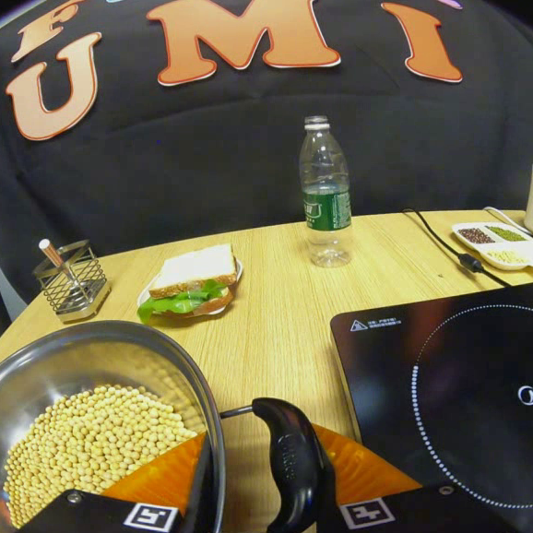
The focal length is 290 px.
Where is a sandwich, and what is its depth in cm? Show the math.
Pixel: (189, 289)
Endpoints: (148, 295), (237, 273)
Size in the image = √((237 − 148)² + (295 − 273)²) = 92 px
True size ≈ 12.1 cm
Depth = focal length × true size / size in the image = 290 × 12.1 / 92 = 38.1 cm
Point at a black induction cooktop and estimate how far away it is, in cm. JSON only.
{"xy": [447, 397], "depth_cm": 14.8}
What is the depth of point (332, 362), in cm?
26.1
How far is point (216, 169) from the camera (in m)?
0.567
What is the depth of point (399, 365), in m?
0.180
